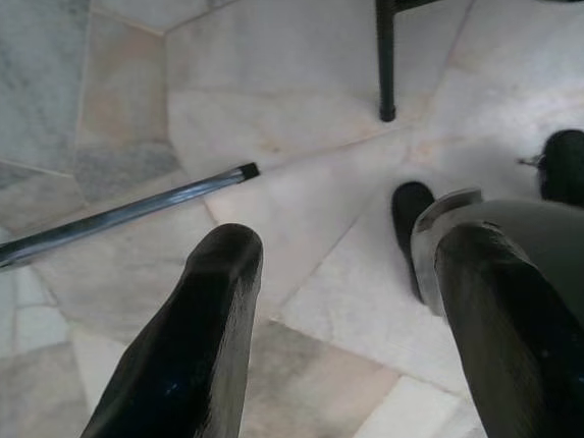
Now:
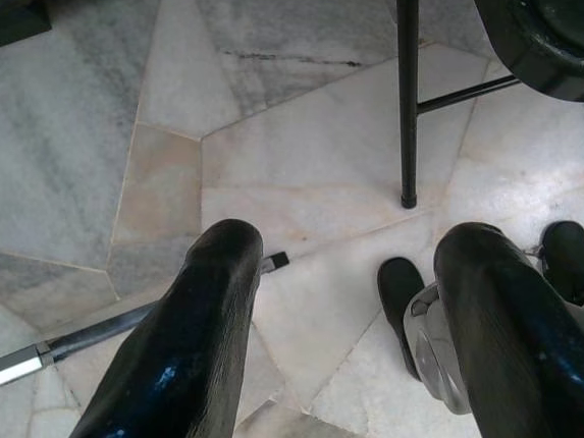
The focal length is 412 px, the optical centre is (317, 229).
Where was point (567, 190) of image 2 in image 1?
[559, 110]
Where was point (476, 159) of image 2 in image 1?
[466, 69]
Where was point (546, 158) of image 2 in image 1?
[543, 71]
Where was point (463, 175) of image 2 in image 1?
[449, 87]
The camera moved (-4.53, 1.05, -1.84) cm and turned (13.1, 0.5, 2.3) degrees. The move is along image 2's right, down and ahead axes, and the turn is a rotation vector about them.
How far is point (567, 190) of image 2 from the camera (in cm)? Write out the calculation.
Same point in image 1: (559, 110)
Lens distortion: small
With the camera's turn undone = (559, 110) rotated by (-13.1, -0.5, -2.3) degrees = (542, 199)
Shift in x = 542 - 567 = -25 px
Pixels from centre = 542 - 317 = 225 px
Depth = (focal length × move right - pixels from centre × move ahead) / shift = (412 × (-4.53) - 225 × (-1.84)) / (-25) = (-1866.36 - (-414)) / (-25) = -1452.36 / (-25) = 58.1 cm
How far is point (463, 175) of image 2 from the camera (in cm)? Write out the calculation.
Same point in image 1: (449, 87)
Lens distortion: small
With the camera's turn undone = (449, 87) rotated by (-13.1, -0.5, -2.3) degrees = (435, 182)
Shift in x = 435 - 463 = -28 px
Pixels from centre = 435 - 317 = 118 px
Depth = (focal length × move right - pixels from centre × move ahead) / shift = (412 × (-4.53) - 118 × (-1.84)) / (-28) = (-1866.36 - (-217.12)) / (-28) = -1649.24 / (-28) = 58.9 cm
